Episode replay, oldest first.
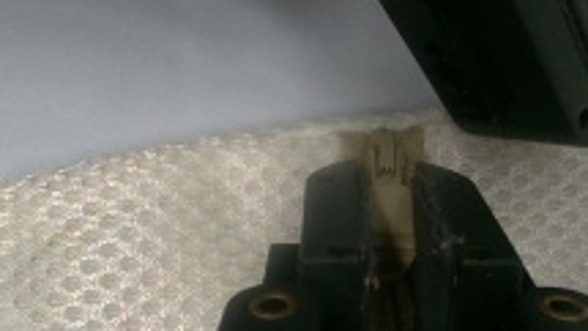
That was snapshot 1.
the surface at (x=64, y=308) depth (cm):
11.3
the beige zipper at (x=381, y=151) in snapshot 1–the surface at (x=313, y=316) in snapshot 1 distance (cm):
3.9
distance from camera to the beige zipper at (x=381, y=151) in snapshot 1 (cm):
9.8
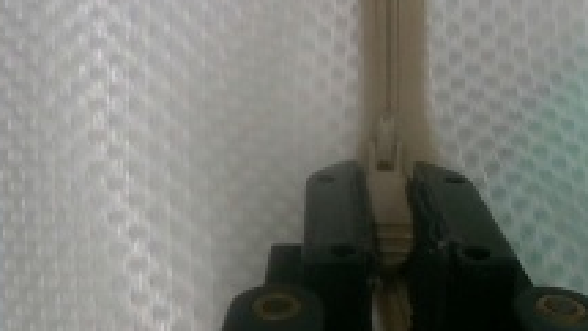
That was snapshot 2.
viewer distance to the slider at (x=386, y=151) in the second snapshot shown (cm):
10.2
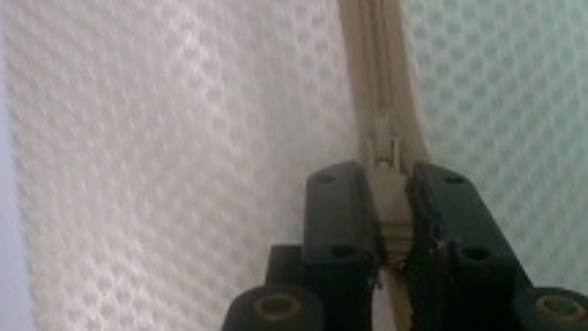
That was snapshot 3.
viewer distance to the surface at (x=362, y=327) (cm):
7.6
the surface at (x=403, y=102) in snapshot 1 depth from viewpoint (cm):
12.4
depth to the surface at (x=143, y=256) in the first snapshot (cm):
11.4
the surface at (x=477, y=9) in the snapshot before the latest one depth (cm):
12.4
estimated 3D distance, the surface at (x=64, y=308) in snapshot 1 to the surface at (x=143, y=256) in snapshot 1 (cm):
1.7
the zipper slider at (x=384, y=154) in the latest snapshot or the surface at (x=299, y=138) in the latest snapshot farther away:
surface at (x=299, y=138) in the latest snapshot
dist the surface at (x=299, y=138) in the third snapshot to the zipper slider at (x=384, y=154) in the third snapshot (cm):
3.4
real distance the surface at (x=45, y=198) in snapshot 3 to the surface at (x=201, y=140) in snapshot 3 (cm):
3.6
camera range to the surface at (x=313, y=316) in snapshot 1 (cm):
6.7
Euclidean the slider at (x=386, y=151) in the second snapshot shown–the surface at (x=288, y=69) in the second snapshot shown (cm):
3.2
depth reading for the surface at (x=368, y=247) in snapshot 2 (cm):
7.7
